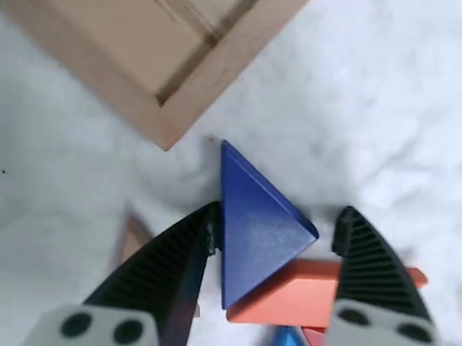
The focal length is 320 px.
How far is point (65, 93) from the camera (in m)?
0.105
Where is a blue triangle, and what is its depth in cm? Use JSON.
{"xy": [253, 223], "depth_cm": 11.3}
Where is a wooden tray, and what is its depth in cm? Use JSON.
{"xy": [231, 65], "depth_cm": 9.6}
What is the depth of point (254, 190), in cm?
10.9
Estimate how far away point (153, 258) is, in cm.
9.6
